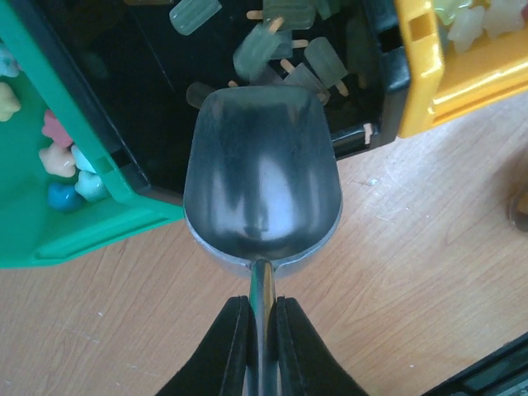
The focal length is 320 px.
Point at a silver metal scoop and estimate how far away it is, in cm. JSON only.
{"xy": [262, 202], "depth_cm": 10.8}
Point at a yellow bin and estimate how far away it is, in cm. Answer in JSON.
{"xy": [451, 82], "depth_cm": 14.3}
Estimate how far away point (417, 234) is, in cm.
23.5
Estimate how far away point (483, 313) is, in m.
0.268
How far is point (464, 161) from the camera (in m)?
0.207
